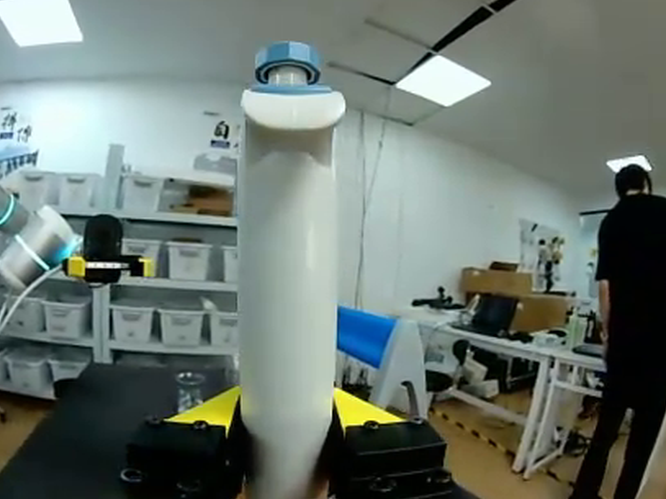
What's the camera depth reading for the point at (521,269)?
roughly 4.06 metres
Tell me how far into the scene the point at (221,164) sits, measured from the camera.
roughly 2.61 metres
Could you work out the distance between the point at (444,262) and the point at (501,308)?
roughly 1.37 metres
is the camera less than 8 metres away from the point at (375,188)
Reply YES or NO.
YES
